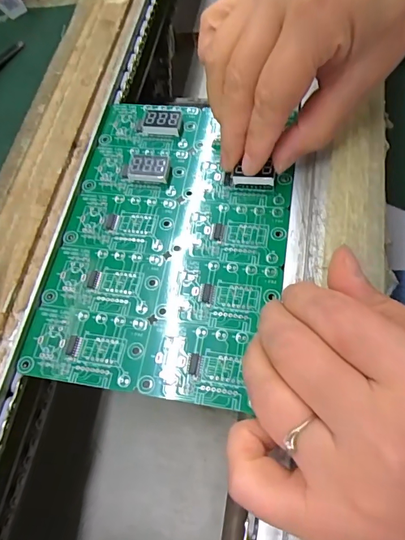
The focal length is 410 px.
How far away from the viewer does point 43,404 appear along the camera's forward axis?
231mm

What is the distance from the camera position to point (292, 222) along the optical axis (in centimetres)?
21.7

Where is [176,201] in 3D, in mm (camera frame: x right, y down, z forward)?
(-15, -40, 238)

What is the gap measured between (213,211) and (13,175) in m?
0.122

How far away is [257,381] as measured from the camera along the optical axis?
150 millimetres

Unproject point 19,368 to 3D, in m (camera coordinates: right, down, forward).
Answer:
(-0.091, 0.049, 0.204)

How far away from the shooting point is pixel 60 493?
0.277 metres

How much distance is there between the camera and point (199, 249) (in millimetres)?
222

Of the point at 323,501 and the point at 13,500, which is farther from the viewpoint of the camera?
the point at 13,500

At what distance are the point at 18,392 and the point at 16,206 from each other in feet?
0.341

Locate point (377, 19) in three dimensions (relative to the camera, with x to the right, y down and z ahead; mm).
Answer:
(74, -106, 173)

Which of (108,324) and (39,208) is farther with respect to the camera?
(39,208)

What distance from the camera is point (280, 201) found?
230 mm

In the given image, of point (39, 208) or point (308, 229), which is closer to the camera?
point (308, 229)

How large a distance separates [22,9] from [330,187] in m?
0.284

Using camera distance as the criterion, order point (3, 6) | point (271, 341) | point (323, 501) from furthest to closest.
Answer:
1. point (3, 6)
2. point (271, 341)
3. point (323, 501)

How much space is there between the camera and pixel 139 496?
27.6 cm

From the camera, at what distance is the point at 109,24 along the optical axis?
301 millimetres

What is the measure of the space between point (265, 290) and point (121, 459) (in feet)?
0.570

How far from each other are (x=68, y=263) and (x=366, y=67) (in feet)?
0.589

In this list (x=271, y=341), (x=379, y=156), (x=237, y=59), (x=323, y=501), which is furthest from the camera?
(x=379, y=156)

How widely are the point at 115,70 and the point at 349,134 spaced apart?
0.554 ft

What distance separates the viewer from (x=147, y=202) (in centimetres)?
23.9
